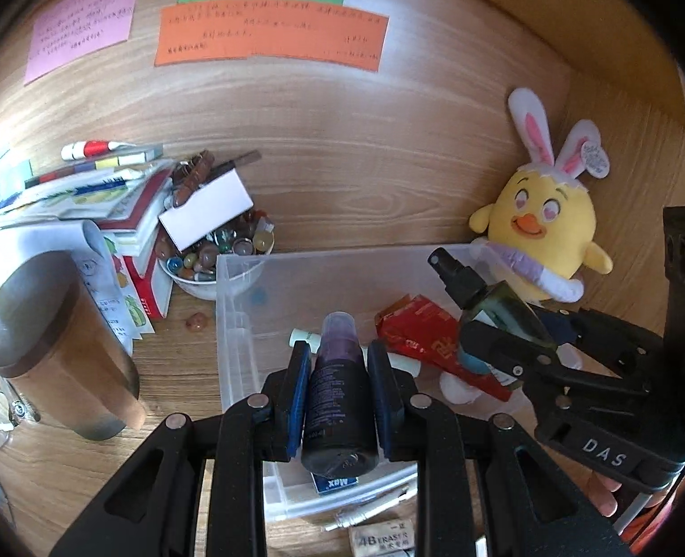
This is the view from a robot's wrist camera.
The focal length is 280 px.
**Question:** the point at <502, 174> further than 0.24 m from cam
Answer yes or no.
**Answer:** yes

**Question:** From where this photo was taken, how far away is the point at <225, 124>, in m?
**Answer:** It's roughly 0.210 m from the lens.

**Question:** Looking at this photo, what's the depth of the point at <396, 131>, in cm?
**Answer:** About 26.2 cm.

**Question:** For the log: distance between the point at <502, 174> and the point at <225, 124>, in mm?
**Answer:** It comes to 365 mm.

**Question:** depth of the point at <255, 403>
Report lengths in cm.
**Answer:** Depth: 7.5 cm.

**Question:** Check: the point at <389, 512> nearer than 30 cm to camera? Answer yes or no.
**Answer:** yes

